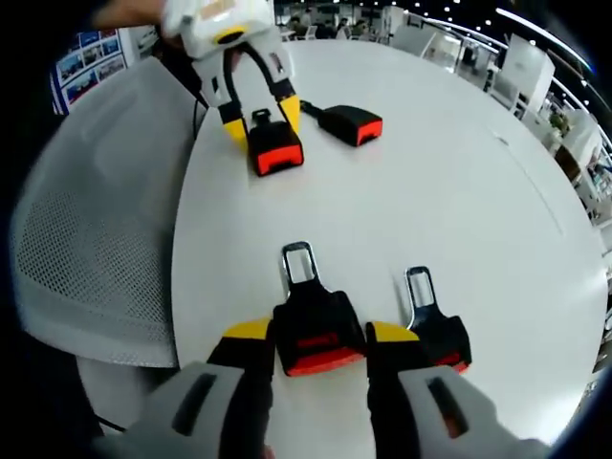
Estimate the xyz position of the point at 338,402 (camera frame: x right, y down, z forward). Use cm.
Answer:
(1.7, 11.0, 9.8)

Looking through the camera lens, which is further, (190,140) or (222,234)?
(190,140)

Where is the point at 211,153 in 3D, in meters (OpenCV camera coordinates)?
(-0.133, -0.107, 0.229)

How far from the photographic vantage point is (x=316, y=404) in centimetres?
9.7

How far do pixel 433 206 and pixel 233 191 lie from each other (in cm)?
20.0

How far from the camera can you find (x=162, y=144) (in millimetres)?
217

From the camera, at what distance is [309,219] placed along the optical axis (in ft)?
0.555

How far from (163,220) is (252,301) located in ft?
0.538

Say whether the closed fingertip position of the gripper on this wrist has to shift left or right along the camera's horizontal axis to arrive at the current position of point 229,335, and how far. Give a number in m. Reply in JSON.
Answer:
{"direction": "left", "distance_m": 0.044}

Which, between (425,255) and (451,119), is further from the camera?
(451,119)

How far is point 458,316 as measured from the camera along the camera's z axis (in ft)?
0.340

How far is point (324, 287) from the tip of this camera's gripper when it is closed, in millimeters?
28

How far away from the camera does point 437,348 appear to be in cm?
9.1

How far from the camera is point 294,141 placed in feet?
0.596

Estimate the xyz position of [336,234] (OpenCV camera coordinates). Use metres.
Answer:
(0.019, 0.001, 0.161)

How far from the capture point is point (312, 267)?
14.3cm

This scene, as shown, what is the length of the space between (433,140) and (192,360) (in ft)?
1.224

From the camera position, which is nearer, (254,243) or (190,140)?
(254,243)

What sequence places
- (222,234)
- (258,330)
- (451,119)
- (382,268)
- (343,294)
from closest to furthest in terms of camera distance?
(258,330) < (343,294) < (382,268) < (222,234) < (451,119)

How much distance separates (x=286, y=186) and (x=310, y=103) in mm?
182

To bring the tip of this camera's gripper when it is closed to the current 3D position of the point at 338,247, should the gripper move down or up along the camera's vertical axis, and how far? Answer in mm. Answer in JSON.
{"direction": "up", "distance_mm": 52}

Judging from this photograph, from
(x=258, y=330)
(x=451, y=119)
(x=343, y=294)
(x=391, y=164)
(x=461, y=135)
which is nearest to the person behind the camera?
(x=258, y=330)

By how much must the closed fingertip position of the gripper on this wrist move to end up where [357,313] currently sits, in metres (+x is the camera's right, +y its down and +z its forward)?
(0.027, -0.007, 0.004)

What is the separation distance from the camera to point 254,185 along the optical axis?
19.3 centimetres

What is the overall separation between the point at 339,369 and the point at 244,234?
12.8 cm

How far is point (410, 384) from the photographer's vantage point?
4.9 cm

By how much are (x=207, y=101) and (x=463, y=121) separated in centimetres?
44.5
